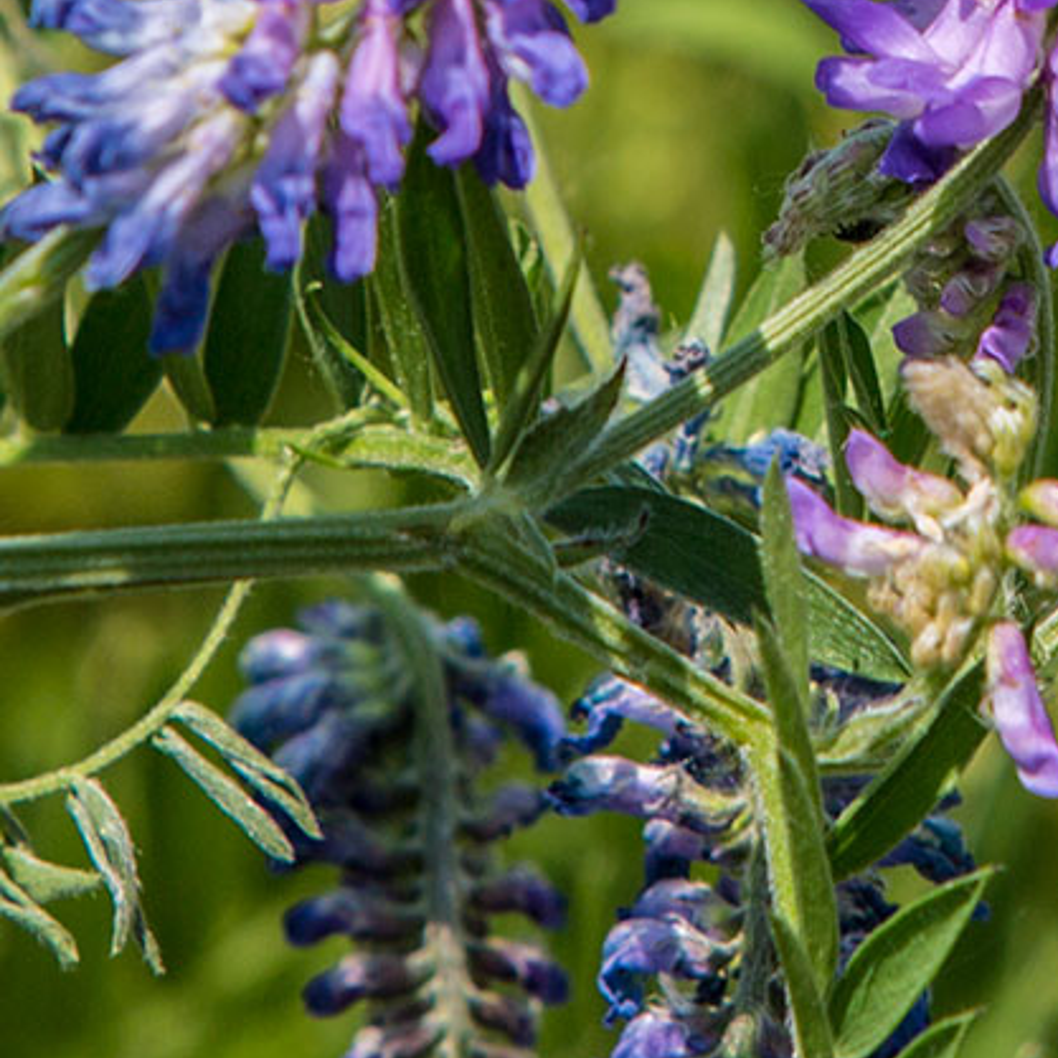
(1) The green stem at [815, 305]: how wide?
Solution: Maybe 0.2 centimetres.
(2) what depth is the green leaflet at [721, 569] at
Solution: 20.7 centimetres from the camera.
